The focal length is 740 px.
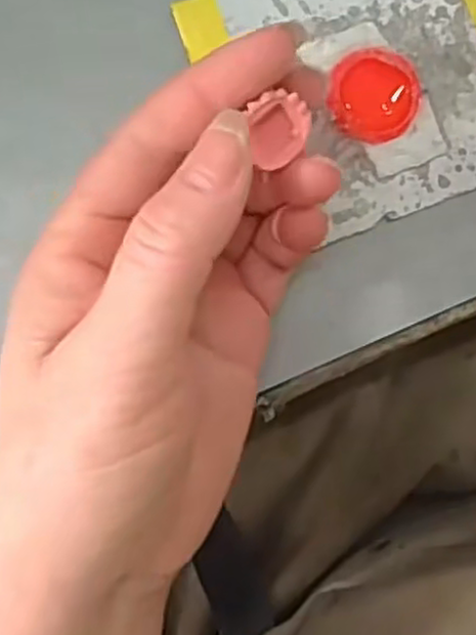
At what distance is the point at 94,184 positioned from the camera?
18.2 cm

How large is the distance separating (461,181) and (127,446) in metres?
0.134

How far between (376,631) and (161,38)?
0.219 metres

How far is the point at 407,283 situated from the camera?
9.27 inches

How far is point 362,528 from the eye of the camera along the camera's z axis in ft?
1.156

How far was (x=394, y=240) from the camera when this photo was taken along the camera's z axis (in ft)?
0.768

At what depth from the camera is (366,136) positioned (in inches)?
8.96

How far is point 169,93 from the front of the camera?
0.569ft

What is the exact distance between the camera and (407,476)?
1.148 feet

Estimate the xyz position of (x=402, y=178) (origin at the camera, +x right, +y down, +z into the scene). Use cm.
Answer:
(5.4, -4.5, 23.1)

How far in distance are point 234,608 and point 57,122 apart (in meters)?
0.233

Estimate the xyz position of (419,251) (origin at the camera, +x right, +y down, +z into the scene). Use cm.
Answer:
(5.9, -2.2, 23.4)

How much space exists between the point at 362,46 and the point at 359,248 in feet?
0.216

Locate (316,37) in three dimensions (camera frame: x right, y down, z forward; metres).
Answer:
(0.026, -0.092, 0.228)

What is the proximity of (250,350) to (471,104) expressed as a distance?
108 millimetres

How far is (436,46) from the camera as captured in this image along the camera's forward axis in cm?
22.8

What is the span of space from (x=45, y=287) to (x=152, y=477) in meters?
0.051

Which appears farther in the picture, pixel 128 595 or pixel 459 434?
pixel 459 434

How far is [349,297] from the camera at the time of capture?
235 millimetres
